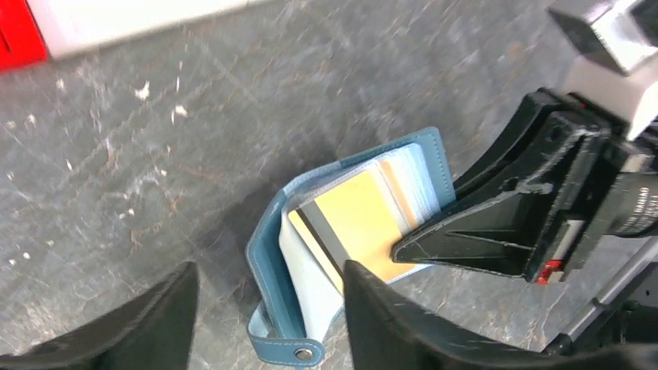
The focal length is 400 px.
How far does the camera sit from the steel-blue card holder seen at (283,346) in inches?
Answer:
8.2
Does the direction the gripper faces take it within 1.7 inches of the steel-blue card holder seen at (283,346)? Write 1 for yes and 0 for no.
Answer:
0
